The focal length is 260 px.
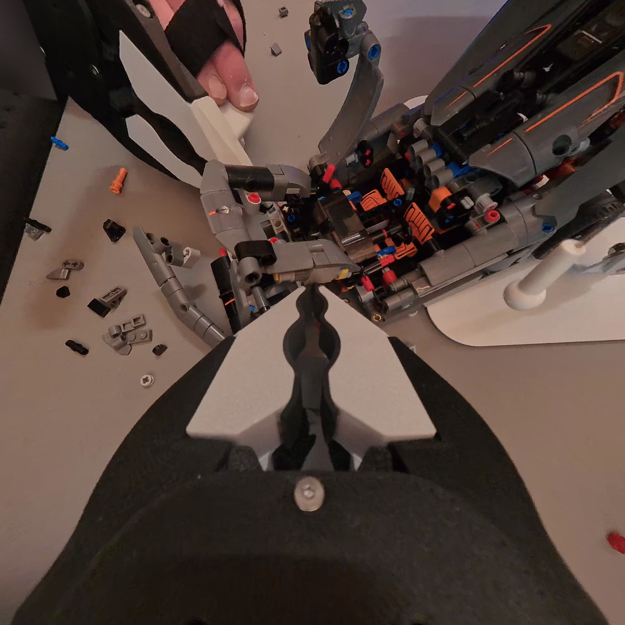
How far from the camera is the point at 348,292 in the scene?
0.590ft

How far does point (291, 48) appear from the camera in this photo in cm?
27.3

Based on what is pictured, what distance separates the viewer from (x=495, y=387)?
0.165 metres

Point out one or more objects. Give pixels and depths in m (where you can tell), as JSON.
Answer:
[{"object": "white stand", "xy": [541, 314]}, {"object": "table", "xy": [84, 423], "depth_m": 0.176}, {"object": "model", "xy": [355, 216], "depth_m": 0.155}, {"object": "grey strip", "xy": [175, 287], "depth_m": 0.166}]

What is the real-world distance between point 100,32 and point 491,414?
0.302 meters

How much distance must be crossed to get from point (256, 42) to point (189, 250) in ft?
0.873

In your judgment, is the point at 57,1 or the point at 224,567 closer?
the point at 224,567

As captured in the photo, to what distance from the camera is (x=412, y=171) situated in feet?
0.514

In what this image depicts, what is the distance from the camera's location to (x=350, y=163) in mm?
172

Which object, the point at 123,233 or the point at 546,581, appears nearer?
the point at 546,581

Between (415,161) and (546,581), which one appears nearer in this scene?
(546,581)

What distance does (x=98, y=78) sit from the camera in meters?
0.151

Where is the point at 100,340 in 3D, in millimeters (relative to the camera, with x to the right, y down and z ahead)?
(-156, 21, 193)

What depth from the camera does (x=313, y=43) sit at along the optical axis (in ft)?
0.410

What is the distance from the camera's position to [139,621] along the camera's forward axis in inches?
1.42

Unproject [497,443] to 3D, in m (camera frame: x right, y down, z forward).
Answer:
(0.044, 0.031, 0.062)

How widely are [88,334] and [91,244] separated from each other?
0.078 meters

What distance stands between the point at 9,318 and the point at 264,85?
11.85 inches
